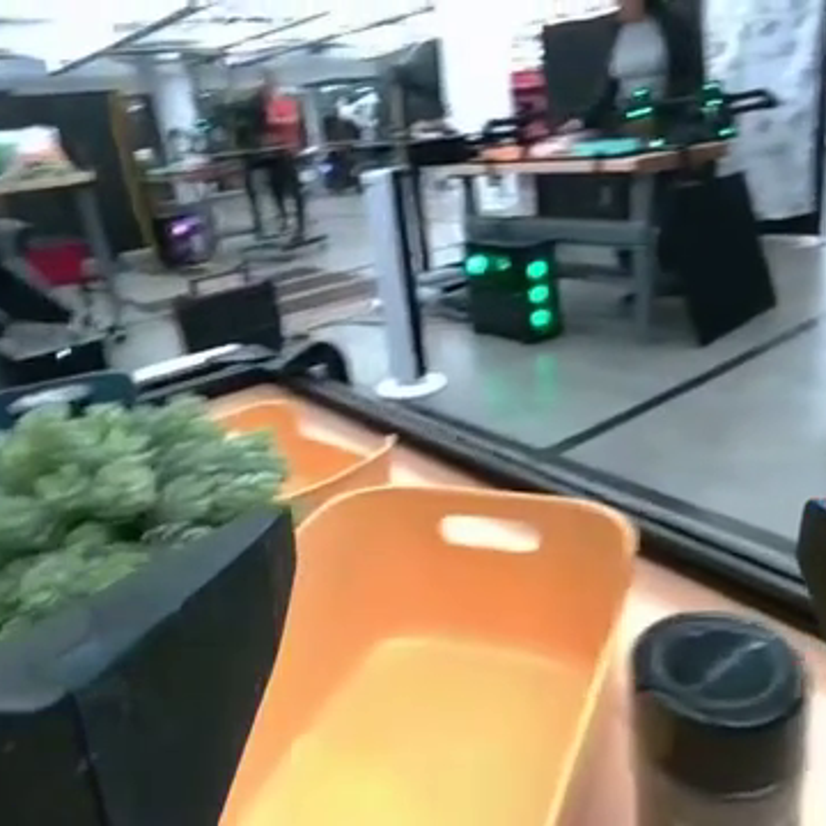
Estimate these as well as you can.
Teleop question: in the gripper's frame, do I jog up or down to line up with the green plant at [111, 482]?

down

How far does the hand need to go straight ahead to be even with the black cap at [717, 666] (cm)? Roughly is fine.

5

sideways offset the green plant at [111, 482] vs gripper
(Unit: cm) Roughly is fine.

left by 14

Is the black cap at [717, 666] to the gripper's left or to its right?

right

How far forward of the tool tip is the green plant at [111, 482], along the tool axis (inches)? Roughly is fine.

6

